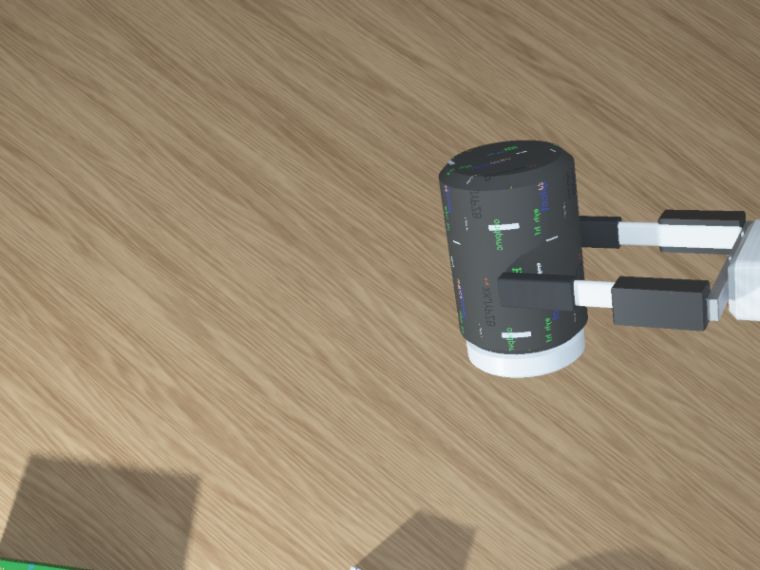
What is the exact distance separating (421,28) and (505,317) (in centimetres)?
46.6

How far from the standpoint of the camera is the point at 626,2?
99.0cm

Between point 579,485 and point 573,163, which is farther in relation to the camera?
point 579,485

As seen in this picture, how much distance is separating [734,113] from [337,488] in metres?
0.483

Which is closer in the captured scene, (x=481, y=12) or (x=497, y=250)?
(x=497, y=250)

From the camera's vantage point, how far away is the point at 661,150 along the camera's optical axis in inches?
37.39

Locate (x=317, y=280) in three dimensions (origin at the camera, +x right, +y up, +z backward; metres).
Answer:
(-0.054, 0.004, -0.922)

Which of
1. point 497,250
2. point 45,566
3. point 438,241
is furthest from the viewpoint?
point 438,241

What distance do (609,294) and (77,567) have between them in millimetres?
519

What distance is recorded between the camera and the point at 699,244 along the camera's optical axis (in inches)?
23.98

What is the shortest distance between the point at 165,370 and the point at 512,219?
1.406 ft

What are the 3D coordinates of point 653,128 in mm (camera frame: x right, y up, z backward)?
(244, 140, -956)

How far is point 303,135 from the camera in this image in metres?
0.958

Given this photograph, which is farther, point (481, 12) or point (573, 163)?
point (481, 12)

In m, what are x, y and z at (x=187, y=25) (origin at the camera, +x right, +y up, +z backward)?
(-0.178, 0.240, -0.989)

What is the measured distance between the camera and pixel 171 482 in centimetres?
87.7

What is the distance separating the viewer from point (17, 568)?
31.26 inches

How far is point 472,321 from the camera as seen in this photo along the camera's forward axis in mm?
612

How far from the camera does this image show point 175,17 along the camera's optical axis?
99.2 centimetres

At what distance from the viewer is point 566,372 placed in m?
0.897

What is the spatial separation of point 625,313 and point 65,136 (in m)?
0.603

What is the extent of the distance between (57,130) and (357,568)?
18.56 inches

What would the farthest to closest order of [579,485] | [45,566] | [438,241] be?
[438,241]
[579,485]
[45,566]
